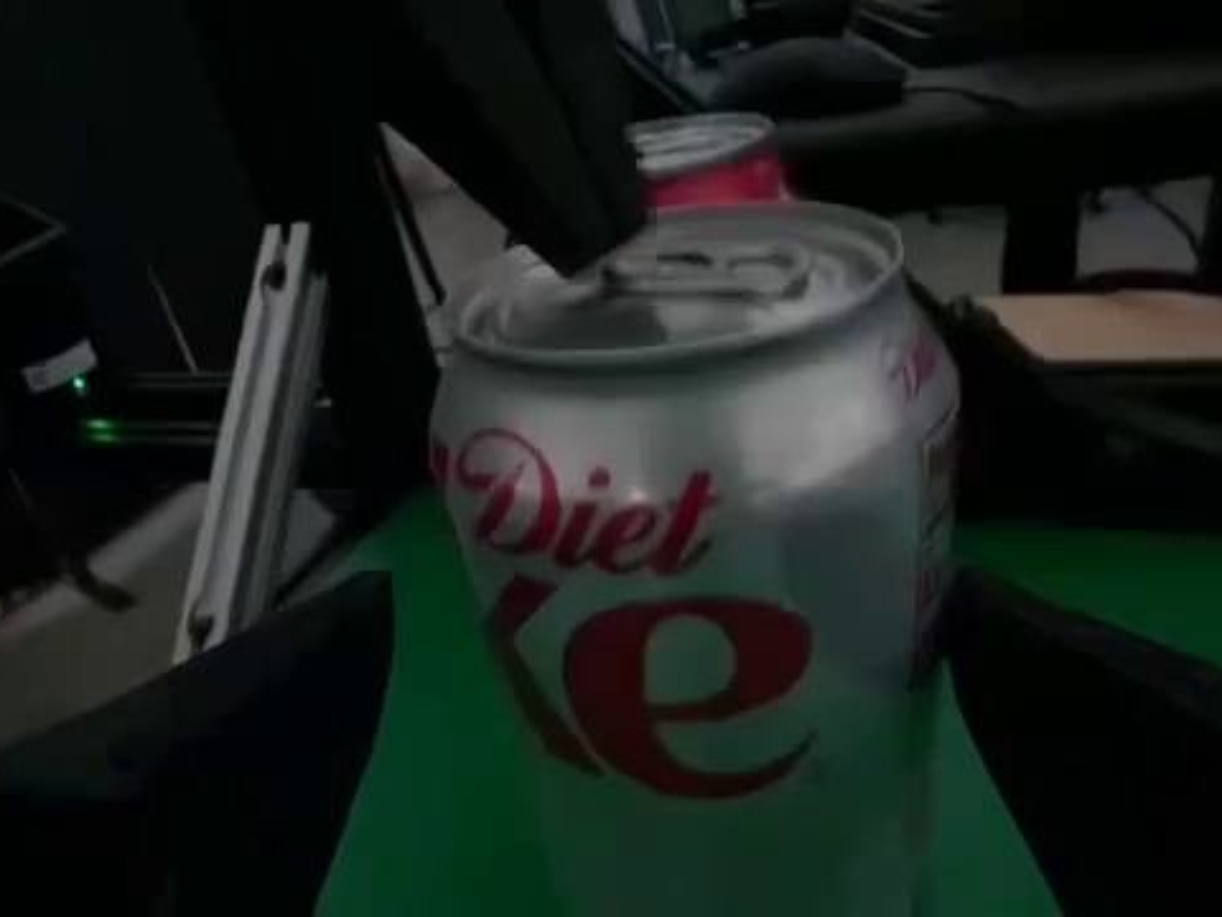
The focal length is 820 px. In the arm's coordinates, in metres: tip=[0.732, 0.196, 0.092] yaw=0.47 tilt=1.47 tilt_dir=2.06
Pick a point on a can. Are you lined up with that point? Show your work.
Can: pixel (691, 447)
Spot straight below the gripper: (661, 601)
Gap right in the picture ≈ 0.006 m
Gap up in the picture ≈ -0.019 m, ignoring height (the point only appears above the landing spot because of the viewpoint)
Picture right, in the arm's axes = (cos(yaw), sin(yaw)) = (cos(0.47), sin(0.47)) = (0.892, 0.453)
Picture up, in the arm's axes = (-sin(yaw), cos(yaw)) = (-0.453, 0.892)
Move = gap right · picture right + gap up · picture up = 0.006 · (0.892, 0.453) + (-0.019) · (-0.453, 0.892) = (0.014, -0.014) m
Target = tip + move = (0.732, 0.196) + (0.014, -0.014) = (0.746, 0.182) m
Distance to move = √(0.014² + (-0.014)²) = 0.01980 m
Lined up (within 0.02 m)? 0.01980 < 0.02, so yes
